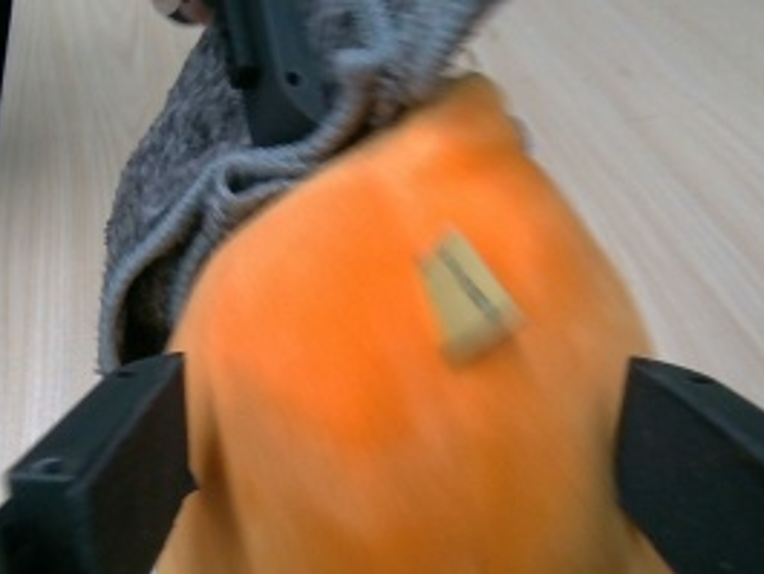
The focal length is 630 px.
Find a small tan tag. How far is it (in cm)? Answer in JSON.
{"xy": [474, 304], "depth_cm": 10.5}
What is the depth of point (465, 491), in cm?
10.0
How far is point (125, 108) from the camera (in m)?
0.333
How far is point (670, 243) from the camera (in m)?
0.272
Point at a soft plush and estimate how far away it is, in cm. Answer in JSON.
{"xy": [405, 555], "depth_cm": 9.8}
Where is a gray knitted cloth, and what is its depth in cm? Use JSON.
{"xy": [197, 180], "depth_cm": 13.7}
